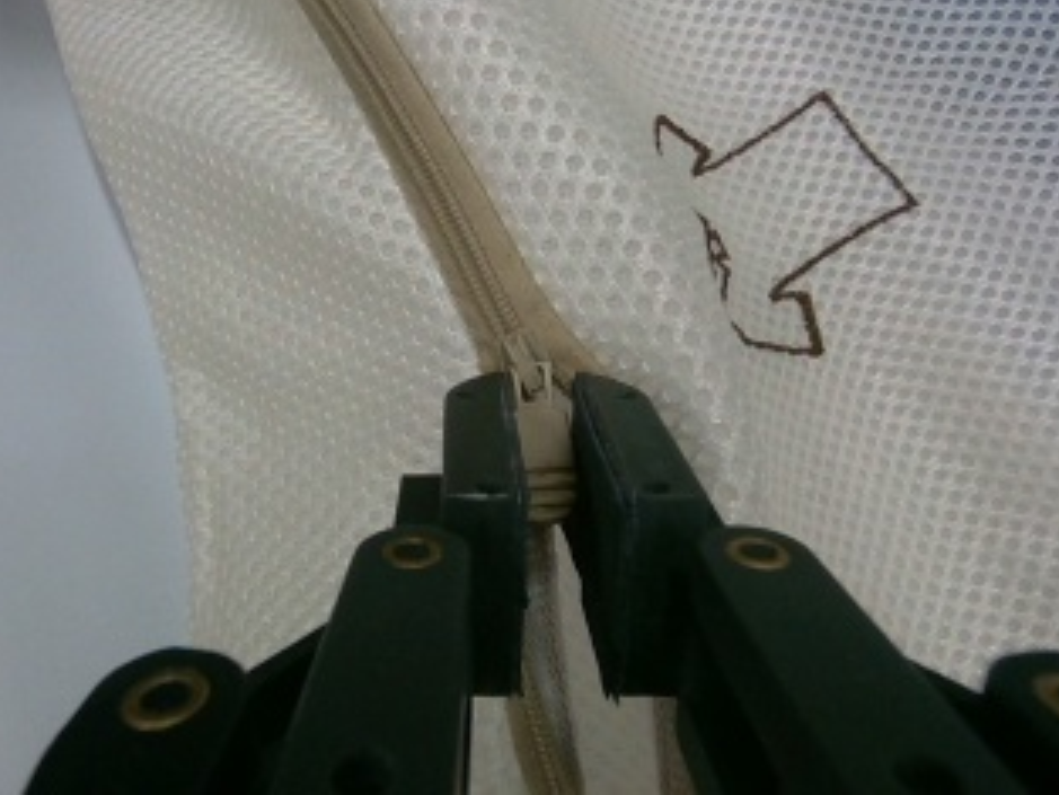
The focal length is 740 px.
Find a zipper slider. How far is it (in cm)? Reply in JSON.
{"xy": [543, 407], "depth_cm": 9.4}
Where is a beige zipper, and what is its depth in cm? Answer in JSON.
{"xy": [522, 339], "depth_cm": 9.9}
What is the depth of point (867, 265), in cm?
16.2
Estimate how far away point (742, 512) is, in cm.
9.7
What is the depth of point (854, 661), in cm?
5.4
